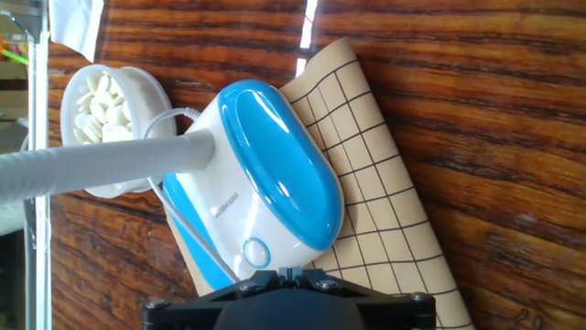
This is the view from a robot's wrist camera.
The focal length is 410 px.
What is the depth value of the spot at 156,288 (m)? around 0.469 meters
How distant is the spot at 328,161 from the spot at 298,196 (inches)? around 1.3 inches
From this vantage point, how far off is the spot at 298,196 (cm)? around 30.6 centimeters
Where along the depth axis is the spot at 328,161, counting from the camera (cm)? around 31.0 centimeters
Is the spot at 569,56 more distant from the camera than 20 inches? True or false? false
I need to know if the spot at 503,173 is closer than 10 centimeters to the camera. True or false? false
